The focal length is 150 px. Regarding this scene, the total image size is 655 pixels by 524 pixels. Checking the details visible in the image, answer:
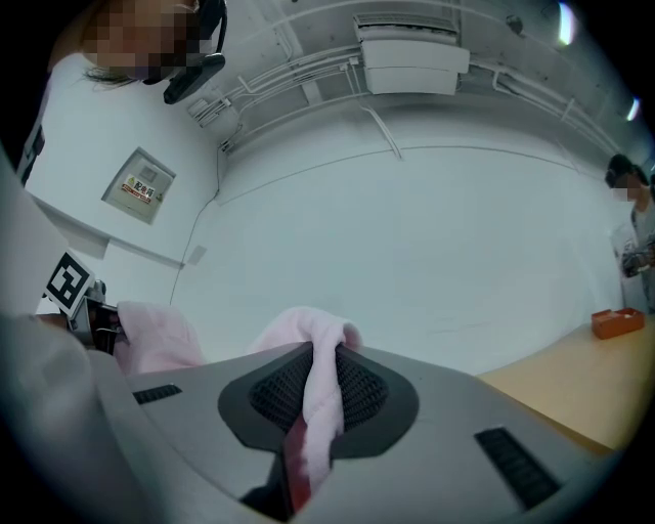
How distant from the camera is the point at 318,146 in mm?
1031

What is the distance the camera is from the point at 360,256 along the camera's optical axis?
724mm

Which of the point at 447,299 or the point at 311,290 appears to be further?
the point at 311,290

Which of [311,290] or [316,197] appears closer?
[311,290]

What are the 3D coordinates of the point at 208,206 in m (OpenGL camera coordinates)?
(-1.170, 0.591, -1.257)

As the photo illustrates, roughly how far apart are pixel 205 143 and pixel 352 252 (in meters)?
1.903

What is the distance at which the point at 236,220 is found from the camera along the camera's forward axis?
109.9cm

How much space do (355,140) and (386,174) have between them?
0.433 m

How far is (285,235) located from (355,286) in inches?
20.18

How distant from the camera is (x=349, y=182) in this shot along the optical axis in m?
0.853

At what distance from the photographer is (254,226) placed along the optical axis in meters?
1.010

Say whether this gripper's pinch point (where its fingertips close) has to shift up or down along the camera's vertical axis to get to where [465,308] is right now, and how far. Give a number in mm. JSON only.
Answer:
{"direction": "down", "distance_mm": 130}

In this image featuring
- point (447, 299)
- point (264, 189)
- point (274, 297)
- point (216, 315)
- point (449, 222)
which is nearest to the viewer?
point (447, 299)

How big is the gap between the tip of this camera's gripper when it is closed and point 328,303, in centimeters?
62.5

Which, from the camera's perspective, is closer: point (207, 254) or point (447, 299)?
point (447, 299)

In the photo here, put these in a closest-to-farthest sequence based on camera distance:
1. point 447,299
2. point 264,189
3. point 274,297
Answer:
point 447,299 → point 274,297 → point 264,189

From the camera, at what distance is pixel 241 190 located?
1192 mm

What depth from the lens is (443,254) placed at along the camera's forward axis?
597mm

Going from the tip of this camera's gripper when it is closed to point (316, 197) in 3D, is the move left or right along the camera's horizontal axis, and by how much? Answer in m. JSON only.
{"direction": "left", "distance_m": 0.050}

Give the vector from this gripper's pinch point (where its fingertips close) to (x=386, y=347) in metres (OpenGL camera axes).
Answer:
(0.263, -0.295, -0.477)

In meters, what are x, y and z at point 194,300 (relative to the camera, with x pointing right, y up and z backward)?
(-1.105, -0.294, -1.053)

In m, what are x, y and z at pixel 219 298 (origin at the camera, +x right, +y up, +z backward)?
(-0.758, -0.234, -0.959)

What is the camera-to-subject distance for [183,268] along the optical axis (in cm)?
117.3

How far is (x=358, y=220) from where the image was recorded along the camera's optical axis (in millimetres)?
773

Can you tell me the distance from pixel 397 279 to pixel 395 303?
0.340 ft

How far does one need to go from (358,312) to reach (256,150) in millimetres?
1786

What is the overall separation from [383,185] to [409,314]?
2.242ft
